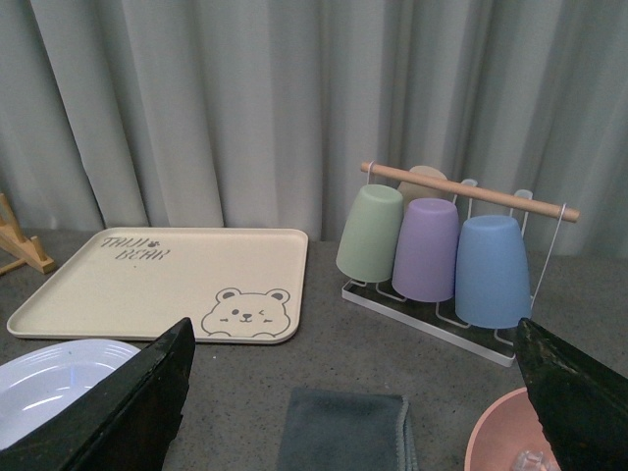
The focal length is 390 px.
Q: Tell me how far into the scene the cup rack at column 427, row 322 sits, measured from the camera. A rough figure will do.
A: 49 centimetres
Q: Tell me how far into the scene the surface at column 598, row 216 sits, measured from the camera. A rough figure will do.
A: 63 centimetres
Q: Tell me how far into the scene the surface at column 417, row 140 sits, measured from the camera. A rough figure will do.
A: 63 centimetres
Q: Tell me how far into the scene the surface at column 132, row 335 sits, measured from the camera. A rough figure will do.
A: 49 centimetres
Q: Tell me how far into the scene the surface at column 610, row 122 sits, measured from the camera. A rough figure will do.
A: 56 centimetres
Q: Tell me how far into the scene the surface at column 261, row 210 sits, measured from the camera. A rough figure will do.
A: 68 centimetres
